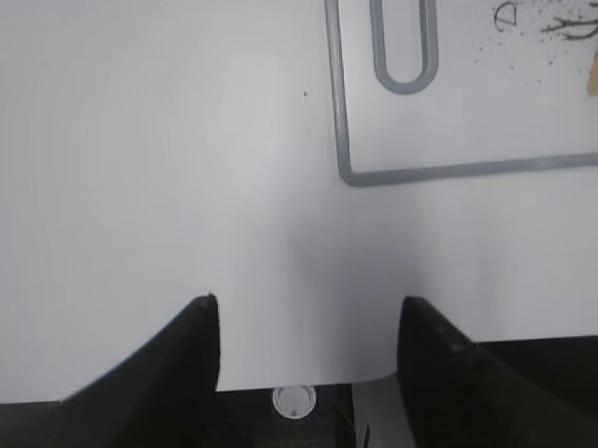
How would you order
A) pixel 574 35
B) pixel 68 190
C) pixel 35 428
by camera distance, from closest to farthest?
pixel 35 428, pixel 574 35, pixel 68 190

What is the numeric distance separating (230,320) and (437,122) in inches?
7.64

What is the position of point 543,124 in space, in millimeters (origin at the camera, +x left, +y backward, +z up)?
(-153, -293, 54)

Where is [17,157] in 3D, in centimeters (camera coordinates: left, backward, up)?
(19.2, -31.3, 3.6)

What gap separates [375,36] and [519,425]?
265 millimetres

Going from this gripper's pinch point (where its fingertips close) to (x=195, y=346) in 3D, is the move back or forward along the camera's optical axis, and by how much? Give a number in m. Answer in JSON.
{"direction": "back", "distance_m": 0.024}

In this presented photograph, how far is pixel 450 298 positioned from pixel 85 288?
0.254m

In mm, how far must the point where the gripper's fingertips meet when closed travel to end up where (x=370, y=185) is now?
196

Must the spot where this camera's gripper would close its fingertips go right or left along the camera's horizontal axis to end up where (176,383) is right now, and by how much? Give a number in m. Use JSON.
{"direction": "left", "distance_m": 0.025}

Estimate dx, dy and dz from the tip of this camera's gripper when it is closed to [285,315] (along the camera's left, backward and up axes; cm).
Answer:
(1.3, -20.1, -4.1)

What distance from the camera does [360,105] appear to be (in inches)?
11.67

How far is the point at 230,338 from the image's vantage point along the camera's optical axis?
1.065ft

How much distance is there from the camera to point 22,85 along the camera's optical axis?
1.004 ft

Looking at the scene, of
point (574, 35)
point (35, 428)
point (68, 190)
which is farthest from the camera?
point (68, 190)

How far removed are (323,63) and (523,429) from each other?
0.266 m

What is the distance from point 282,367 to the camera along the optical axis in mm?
326

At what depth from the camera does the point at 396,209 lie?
309 millimetres

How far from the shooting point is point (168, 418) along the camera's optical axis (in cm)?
8.1

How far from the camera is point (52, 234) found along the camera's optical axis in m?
0.319

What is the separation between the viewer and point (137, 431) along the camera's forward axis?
66 mm

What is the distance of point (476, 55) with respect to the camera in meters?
0.288

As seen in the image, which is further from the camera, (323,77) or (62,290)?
(62,290)

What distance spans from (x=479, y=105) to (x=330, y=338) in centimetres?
18.4

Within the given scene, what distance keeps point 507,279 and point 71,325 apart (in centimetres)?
30.5

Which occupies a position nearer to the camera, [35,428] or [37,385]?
[35,428]

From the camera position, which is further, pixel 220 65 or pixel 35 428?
pixel 220 65

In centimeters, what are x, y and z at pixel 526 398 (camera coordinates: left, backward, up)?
(-3.6, -7.4, -3.0)
